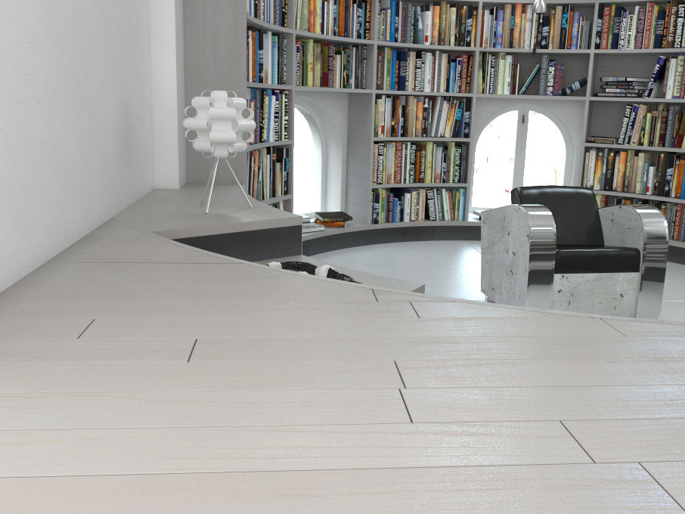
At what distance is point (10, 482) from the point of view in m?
0.89

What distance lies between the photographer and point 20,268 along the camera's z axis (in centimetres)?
183

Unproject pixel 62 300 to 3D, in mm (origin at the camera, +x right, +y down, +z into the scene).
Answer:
(-685, 106, 1655)

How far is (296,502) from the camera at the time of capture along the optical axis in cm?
86

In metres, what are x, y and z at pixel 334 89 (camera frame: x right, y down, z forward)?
(-0.06, -1.28, 5.10)

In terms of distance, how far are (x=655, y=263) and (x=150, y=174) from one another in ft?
9.09

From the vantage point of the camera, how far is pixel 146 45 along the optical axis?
336cm

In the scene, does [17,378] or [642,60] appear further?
[642,60]

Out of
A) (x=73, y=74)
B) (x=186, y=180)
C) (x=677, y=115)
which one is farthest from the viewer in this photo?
(x=677, y=115)

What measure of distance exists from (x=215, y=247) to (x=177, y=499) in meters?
1.88

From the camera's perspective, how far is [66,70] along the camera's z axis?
2.17m

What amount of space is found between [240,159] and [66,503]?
10.4 feet

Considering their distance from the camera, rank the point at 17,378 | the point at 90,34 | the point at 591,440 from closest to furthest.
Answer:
1. the point at 591,440
2. the point at 17,378
3. the point at 90,34

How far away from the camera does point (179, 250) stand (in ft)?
7.25

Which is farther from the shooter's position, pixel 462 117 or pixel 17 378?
pixel 462 117

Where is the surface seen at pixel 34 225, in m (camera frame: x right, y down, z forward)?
(-0.88, -0.09, 1.92)

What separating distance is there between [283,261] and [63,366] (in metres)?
1.60

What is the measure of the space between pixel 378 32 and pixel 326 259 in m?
1.89

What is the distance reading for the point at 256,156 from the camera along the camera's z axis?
4.39m

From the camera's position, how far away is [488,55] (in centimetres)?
567

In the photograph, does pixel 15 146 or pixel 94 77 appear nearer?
pixel 15 146

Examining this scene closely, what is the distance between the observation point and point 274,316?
5.17 ft

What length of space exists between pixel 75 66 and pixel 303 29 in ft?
9.18
